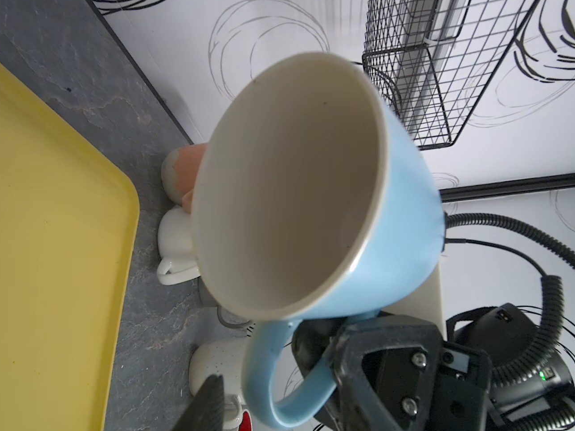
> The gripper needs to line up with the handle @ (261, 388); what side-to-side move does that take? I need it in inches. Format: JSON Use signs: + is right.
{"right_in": -0.2}
